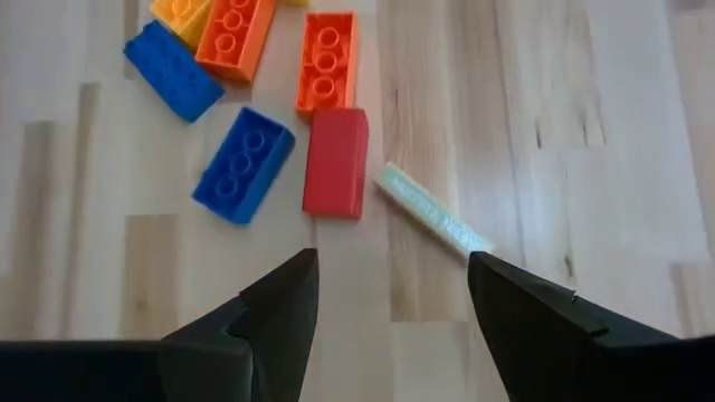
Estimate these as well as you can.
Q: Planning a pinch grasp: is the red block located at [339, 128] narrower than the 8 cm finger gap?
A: yes
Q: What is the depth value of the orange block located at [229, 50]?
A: 22.6 cm
